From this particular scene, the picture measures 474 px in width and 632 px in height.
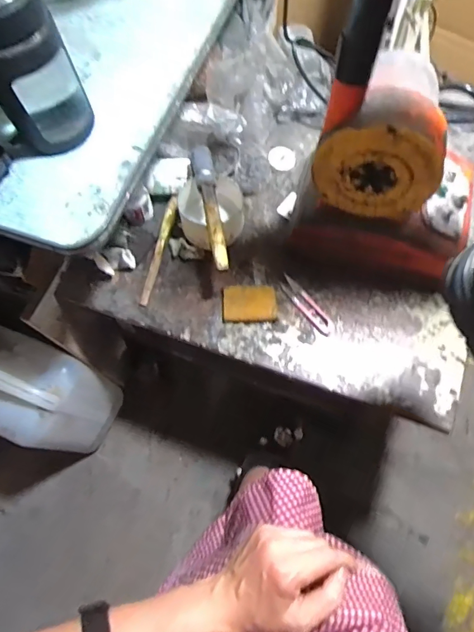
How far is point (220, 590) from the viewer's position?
356mm

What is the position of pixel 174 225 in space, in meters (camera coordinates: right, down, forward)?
(-0.091, -0.132, 0.595)

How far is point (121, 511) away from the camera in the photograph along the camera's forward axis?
84.1 centimetres

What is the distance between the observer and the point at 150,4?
0.50 m

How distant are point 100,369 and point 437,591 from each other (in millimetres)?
749

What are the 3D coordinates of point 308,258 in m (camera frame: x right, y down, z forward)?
(0.099, -0.081, 0.573)

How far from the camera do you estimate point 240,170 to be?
62.8 centimetres

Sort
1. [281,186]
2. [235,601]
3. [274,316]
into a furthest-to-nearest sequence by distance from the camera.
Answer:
[281,186], [274,316], [235,601]

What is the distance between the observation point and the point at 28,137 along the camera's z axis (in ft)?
1.33

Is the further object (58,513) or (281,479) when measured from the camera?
(58,513)

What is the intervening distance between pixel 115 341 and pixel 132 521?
385 mm

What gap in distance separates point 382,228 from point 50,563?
0.85 metres

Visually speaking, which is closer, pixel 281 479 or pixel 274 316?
pixel 281 479

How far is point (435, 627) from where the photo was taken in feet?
2.52

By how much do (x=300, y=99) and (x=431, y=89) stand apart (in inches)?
11.44

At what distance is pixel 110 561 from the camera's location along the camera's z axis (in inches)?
32.18

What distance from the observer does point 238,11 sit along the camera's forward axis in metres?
0.66

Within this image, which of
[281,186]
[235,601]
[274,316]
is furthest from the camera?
[281,186]

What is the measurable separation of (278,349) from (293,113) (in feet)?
1.31

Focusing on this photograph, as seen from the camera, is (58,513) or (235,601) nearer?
(235,601)

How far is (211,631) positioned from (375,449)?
0.60 m

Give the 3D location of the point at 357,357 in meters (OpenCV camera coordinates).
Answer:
(0.156, 0.053, 0.538)

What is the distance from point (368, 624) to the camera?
0.37 meters
